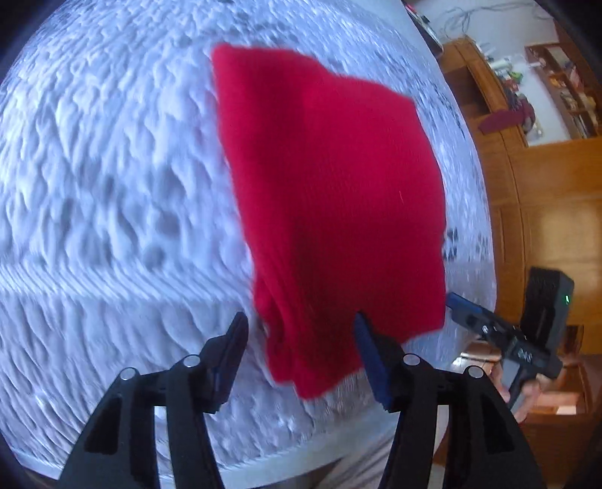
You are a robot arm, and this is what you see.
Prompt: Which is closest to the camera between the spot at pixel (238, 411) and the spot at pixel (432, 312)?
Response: spot at pixel (238, 411)

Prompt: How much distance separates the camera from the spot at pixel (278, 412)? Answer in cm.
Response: 15.6

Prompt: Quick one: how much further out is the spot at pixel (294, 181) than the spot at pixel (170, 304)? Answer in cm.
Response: 4.5

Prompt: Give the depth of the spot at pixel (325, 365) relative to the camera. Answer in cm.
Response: 17.1

